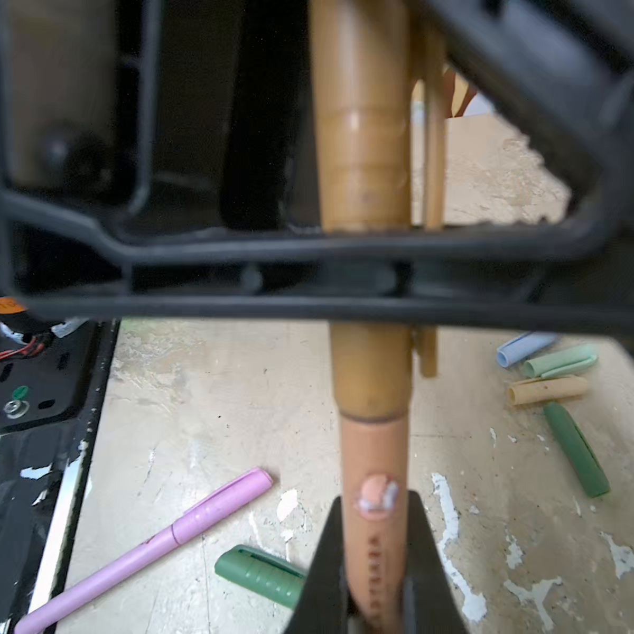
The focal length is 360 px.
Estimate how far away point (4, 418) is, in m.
0.25
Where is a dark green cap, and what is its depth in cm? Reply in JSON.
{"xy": [577, 450], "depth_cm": 23.2}
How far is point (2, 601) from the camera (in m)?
0.20
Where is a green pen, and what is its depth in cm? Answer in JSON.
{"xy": [258, 574], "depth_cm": 19.3}
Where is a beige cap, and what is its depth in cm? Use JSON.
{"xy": [546, 390], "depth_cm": 25.7}
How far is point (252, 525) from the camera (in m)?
0.22
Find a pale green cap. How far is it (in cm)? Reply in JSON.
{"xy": [561, 362], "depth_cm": 27.1}
